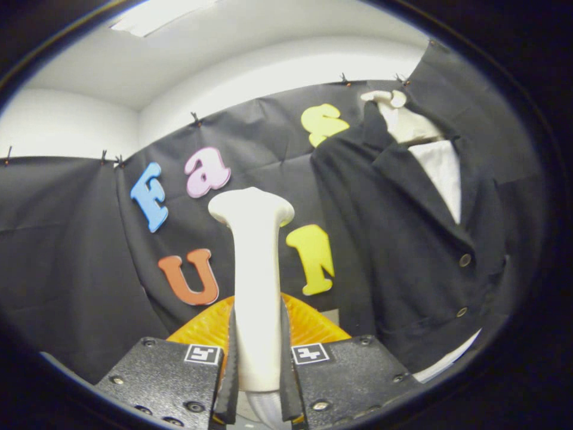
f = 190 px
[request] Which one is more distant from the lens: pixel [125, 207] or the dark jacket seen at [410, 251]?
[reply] pixel [125, 207]
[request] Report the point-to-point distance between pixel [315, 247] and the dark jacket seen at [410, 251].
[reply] 48.2 centimeters
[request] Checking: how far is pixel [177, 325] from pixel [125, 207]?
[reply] 74.0 centimeters
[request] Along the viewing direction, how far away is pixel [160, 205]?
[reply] 72.3 centimeters
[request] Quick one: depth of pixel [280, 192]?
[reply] 71.5 centimeters
